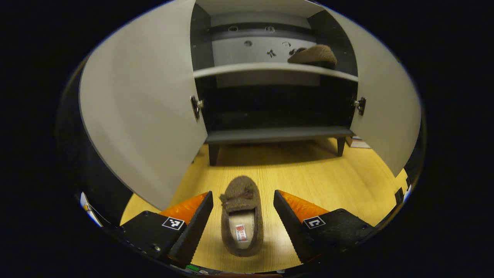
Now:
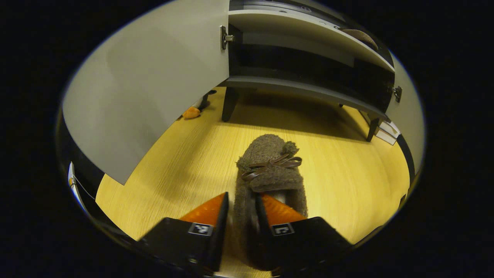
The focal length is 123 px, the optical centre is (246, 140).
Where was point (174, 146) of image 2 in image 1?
[178, 188]
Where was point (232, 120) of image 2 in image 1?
[218, 164]
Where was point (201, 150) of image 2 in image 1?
[198, 190]
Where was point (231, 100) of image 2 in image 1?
[214, 149]
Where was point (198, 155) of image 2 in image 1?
[197, 193]
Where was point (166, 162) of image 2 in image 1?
[175, 199]
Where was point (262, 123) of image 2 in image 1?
[242, 162]
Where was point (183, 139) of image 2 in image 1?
[184, 182]
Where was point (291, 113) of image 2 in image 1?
[265, 149]
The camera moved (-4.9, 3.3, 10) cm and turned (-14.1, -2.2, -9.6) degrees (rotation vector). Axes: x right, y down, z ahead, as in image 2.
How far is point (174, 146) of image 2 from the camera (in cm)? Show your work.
In image 1: (178, 188)
Lens distortion: too large to triangulate
Depth by eye ≈ 24.2 cm
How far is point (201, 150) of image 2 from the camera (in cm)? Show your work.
In image 1: (198, 190)
Lens distortion: too large to triangulate
Depth by eye ≈ 23.7 cm
